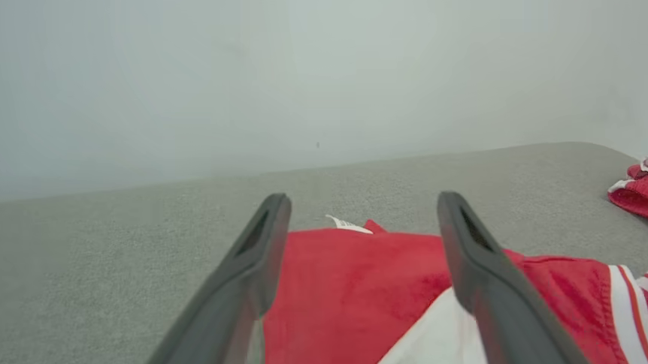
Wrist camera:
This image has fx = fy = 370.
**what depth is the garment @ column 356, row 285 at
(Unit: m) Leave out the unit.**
0.217

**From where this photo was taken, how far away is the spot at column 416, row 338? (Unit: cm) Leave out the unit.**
18.0

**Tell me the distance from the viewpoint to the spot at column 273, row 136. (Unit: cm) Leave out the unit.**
66.7

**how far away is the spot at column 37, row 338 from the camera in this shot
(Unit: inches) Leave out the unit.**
9.2

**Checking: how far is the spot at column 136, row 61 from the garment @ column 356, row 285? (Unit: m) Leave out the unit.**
0.495

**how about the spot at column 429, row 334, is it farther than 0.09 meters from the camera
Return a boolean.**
true

